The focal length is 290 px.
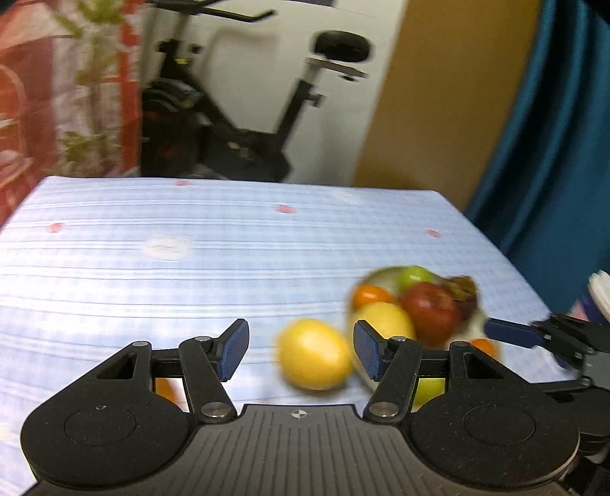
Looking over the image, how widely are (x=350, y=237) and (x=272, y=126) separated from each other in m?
1.01

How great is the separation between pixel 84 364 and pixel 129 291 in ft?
0.30

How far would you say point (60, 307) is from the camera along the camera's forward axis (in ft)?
0.68

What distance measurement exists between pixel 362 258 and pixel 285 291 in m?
0.12

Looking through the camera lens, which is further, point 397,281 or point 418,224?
point 418,224

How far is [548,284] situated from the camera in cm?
42.5

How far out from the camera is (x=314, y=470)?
42mm

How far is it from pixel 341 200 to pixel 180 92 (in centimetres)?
86.0

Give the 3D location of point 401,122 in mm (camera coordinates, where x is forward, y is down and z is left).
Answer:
(554, -305, -216)

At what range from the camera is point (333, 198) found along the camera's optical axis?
0.47 m

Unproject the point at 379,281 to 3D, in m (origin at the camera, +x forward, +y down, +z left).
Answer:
(0.307, 0.023, -0.084)

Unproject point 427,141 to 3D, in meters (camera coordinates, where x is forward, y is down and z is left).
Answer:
(0.564, -0.270, -0.281)

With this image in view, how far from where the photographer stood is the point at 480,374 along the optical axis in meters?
0.07

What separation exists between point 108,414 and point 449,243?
0.50 meters

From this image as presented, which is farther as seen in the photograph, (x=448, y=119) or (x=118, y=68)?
(x=118, y=68)

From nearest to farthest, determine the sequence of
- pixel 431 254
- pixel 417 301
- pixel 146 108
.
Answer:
pixel 417 301, pixel 431 254, pixel 146 108

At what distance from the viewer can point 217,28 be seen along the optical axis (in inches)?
36.63

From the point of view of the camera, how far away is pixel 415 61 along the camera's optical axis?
45.9cm

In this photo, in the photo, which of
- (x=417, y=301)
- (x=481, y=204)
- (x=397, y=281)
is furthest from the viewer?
(x=481, y=204)

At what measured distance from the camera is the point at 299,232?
0.38 meters

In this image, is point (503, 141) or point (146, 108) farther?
point (146, 108)

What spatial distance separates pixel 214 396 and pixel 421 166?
2.191 feet

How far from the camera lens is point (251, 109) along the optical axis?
1163 mm
